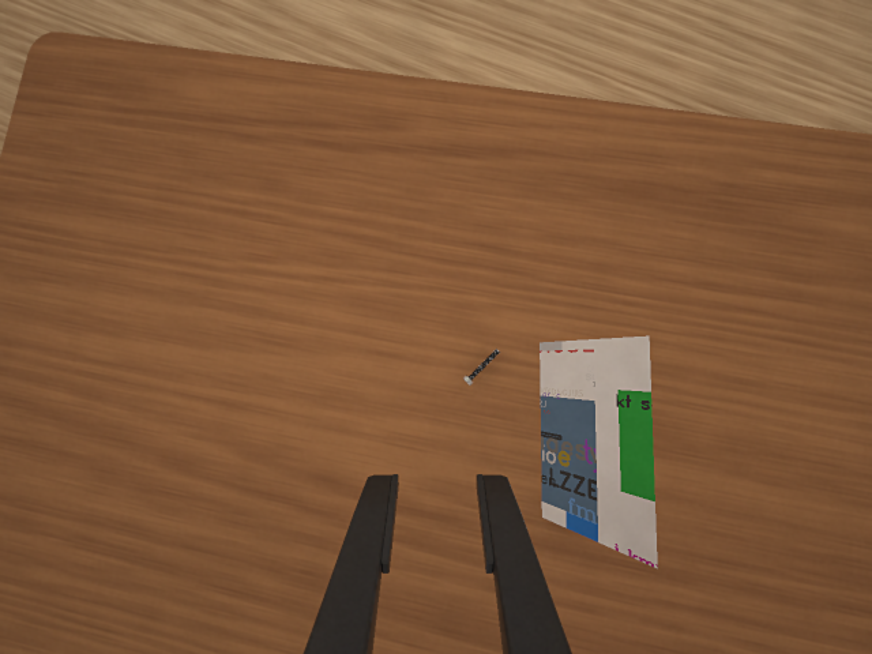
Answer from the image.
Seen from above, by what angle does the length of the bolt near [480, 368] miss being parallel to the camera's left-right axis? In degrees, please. about 45 degrees
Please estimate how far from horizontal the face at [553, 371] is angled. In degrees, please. about 57 degrees
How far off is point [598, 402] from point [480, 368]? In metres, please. about 0.051m
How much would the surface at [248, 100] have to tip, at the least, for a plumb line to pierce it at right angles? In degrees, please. about 0 degrees
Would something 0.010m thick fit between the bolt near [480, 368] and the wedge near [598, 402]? yes
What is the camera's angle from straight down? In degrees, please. about 7 degrees
